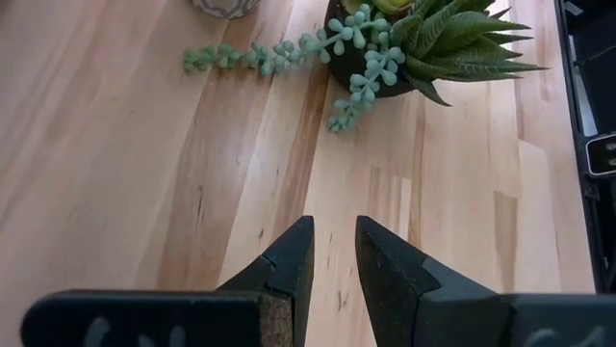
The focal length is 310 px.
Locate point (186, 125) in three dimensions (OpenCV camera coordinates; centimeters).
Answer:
(-8.0, -3.3, 20.2)

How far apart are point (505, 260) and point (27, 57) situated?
14.91 inches

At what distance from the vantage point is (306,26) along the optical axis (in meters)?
0.26

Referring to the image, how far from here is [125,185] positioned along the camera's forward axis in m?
0.18

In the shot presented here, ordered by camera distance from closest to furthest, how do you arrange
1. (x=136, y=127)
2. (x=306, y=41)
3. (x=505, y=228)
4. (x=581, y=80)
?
(x=136, y=127) < (x=306, y=41) < (x=505, y=228) < (x=581, y=80)

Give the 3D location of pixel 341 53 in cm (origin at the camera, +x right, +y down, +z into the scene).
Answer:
(2.1, -8.2, 20.9)

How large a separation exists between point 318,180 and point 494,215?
0.18 m

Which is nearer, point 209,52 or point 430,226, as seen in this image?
point 209,52

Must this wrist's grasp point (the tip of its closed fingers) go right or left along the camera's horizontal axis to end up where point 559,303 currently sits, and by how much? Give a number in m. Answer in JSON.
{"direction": "right", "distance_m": 0.019}

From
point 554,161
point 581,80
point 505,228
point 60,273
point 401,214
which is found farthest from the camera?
point 581,80

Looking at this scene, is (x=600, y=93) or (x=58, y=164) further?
(x=600, y=93)

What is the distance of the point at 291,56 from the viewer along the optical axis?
0.727 feet

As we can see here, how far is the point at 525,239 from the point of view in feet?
0.96

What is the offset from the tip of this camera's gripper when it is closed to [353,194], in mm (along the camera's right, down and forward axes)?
(23, -6, 125)

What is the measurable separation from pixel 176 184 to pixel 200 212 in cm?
2.2

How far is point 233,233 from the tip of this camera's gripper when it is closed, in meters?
0.10

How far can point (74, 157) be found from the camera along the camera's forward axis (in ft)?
0.57

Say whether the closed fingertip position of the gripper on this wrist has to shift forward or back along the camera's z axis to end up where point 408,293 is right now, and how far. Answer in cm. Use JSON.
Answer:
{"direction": "back", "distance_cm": 4.5}

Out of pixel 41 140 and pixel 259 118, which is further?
pixel 259 118

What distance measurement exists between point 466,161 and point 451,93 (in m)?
0.07

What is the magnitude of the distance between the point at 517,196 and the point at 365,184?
17.3 cm

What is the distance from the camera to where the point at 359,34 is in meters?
0.20

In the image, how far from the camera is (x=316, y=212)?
0.22 metres

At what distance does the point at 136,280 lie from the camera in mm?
168

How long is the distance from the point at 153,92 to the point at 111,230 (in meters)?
0.09

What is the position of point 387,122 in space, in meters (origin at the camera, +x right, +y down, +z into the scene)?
(0.066, -0.046, 0.267)

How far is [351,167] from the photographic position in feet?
0.79
